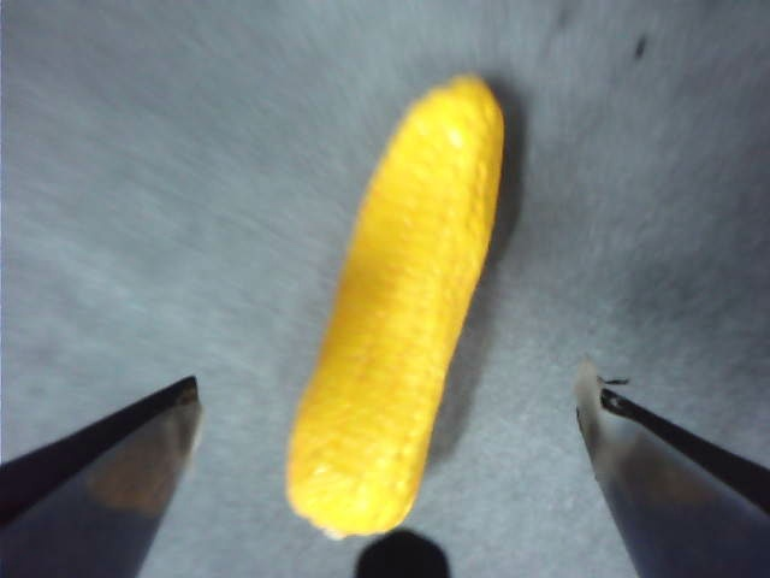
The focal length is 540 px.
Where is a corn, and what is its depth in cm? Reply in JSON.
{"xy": [369, 402], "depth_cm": 14.6}
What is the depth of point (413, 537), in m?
0.182
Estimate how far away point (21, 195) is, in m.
0.205
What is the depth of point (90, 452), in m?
0.091
